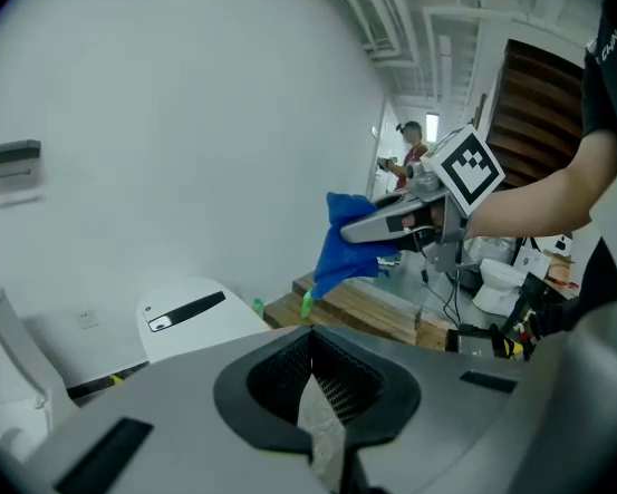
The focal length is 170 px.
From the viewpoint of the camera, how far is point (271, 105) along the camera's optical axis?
28.31 inches

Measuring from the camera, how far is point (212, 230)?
74.0cm

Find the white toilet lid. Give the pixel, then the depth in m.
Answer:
(192, 316), 0.528 m

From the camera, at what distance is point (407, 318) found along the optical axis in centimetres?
115.6

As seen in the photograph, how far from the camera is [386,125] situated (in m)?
1.965

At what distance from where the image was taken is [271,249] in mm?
1102

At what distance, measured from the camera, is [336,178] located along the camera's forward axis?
143.8 centimetres

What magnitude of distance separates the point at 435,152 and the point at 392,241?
0.383 ft

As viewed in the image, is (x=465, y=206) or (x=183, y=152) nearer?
(x=465, y=206)

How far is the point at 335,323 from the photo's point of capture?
1.171 metres

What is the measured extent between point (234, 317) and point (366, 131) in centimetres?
207.8

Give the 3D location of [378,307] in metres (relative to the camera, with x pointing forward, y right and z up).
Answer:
(1.260, 0.560, -0.487)

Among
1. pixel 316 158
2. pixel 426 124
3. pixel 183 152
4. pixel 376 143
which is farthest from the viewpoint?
pixel 426 124

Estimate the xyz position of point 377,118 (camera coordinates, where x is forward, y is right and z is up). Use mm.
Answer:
(1712, 869, 1613)

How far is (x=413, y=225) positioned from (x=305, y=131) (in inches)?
42.88

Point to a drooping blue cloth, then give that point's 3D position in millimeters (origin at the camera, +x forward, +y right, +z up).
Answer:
[340,264], at (222, 43, -24)

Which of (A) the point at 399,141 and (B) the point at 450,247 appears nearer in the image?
(B) the point at 450,247

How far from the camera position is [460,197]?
0.123 meters

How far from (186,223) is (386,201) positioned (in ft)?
2.471
